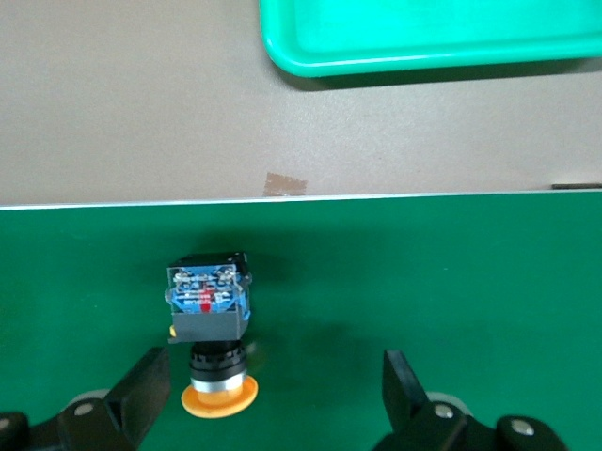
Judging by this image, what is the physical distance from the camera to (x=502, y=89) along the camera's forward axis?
248 millimetres

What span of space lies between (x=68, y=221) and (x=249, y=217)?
0.099 metres

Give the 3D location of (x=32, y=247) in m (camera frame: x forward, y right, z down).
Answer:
(0.198, -0.149, 0.011)

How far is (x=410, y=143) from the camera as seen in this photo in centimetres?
25.5

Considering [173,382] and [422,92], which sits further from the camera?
[422,92]

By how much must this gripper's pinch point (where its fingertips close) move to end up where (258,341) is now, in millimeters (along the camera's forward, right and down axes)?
(38, -14, 4)

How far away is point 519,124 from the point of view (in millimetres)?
250

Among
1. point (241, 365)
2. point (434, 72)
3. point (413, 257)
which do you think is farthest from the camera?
point (434, 72)

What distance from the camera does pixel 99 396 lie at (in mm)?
206

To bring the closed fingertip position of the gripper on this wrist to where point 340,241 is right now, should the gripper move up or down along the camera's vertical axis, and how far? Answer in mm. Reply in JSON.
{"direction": "up", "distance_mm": 52}

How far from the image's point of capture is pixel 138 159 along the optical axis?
0.262 metres

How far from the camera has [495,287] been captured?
195 mm

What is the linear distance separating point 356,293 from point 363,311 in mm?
11

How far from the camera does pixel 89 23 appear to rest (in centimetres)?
25.1

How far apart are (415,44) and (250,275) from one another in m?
0.189

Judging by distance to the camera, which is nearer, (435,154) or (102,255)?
(102,255)

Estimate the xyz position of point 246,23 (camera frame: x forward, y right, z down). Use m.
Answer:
(0.247, -0.039, -0.140)

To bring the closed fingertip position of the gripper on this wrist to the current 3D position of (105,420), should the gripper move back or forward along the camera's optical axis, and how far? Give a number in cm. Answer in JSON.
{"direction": "back", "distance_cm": 6.2}

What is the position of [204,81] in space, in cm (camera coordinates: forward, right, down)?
(25.3, -6.9, -10.2)

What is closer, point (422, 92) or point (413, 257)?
point (413, 257)

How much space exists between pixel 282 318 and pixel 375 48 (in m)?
0.186

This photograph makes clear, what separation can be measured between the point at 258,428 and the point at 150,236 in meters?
0.126

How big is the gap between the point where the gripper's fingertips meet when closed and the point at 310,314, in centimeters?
4.0

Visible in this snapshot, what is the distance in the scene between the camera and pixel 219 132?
0.258 m

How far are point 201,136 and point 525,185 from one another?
9.14 inches

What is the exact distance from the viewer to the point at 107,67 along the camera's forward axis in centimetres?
25.4

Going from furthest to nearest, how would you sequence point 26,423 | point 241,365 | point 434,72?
point 434,72
point 241,365
point 26,423
